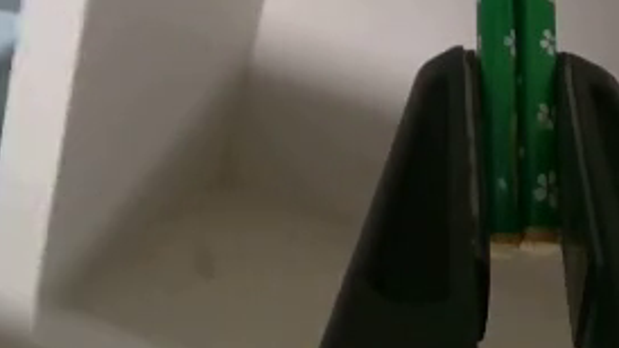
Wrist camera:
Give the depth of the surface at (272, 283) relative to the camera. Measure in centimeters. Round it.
29 centimeters
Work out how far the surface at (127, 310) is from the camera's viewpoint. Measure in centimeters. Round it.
26 centimeters
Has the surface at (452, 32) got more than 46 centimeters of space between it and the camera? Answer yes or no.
no
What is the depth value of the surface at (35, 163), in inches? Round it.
9 inches
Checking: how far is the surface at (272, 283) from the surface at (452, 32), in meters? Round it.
0.13 meters
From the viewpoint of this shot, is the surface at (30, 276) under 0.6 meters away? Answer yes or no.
yes
